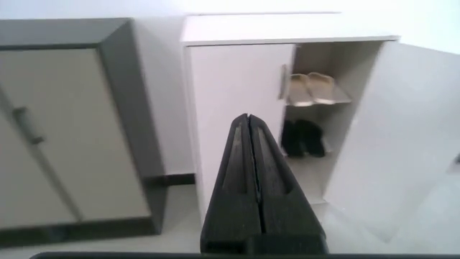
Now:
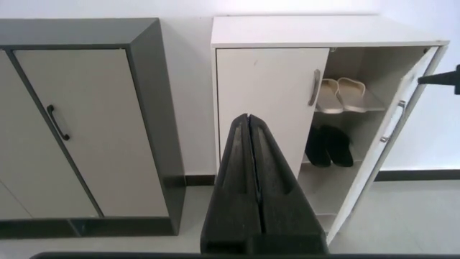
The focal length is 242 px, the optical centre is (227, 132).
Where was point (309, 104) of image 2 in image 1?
[279, 98]
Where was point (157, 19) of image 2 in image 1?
[130, 19]
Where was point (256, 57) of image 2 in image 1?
[226, 54]
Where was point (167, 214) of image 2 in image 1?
[149, 214]
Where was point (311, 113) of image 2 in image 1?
[281, 106]
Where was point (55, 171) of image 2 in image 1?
[28, 176]
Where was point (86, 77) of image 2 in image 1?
[56, 77]
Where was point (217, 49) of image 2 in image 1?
[188, 47]
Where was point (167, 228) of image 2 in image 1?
[149, 228]
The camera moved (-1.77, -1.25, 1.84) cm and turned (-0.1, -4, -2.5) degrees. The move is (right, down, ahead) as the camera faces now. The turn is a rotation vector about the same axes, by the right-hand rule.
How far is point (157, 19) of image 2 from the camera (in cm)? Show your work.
Match in image 1: (130, 19)
Lens distortion: small
With the camera's turn undone = (130, 19) rotated by (0.1, 4, 2.5) degrees = (154, 18)
Disparity in x = 154 − 157 = -3 px, too small to triangulate
Depth by eye ≈ 65.9 cm
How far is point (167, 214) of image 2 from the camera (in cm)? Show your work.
Match in image 1: (149, 214)
Lens distortion: small
With the camera's turn undone = (149, 214) rotated by (0.1, 4, 2.5) degrees = (164, 209)
Disparity in y = 209 − 214 = -5 px, too small to triangulate
Depth by eye ≈ 81.7 cm
